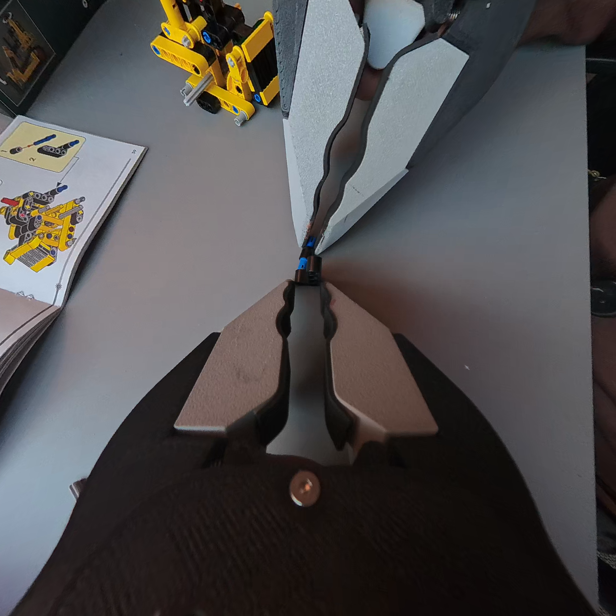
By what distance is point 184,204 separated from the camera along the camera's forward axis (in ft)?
0.559

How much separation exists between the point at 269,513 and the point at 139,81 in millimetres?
281

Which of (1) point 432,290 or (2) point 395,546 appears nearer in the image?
(2) point 395,546

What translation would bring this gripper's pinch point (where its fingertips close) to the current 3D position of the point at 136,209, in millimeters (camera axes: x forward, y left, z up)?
(18, 113, 50)

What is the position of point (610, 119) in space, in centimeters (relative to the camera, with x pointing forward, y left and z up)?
(30.4, -35.7, 22.2)

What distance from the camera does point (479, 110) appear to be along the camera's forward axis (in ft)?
0.599

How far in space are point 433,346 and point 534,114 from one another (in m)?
0.184

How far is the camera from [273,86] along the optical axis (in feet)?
0.559

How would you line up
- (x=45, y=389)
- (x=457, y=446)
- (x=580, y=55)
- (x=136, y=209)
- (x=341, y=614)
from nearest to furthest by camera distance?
(x=341, y=614), (x=457, y=446), (x=45, y=389), (x=136, y=209), (x=580, y=55)

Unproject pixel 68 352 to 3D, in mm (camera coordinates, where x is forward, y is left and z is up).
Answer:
(149, 139, -26)

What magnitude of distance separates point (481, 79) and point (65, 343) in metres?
0.241

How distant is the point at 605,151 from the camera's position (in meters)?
0.335

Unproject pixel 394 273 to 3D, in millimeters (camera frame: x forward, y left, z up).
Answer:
(157, -53, 21)

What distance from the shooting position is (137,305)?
0.155m

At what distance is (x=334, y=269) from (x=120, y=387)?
0.140m

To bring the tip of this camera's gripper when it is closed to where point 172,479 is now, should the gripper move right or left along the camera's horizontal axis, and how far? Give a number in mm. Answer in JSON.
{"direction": "left", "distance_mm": 28}

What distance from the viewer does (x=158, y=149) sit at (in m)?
0.180

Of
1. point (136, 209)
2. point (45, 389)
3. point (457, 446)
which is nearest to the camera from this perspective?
point (457, 446)

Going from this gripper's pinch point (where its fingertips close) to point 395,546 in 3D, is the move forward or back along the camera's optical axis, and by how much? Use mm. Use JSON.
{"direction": "back", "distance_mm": 109}

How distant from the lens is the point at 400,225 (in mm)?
164

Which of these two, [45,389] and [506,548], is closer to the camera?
[506,548]

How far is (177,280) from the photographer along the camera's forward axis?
0.521 ft

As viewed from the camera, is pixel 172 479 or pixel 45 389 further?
pixel 45 389

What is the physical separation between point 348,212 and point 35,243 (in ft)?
0.622

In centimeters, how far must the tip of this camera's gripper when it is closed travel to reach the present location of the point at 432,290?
7.5

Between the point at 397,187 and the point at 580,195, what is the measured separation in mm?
117

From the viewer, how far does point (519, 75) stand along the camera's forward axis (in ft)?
0.620
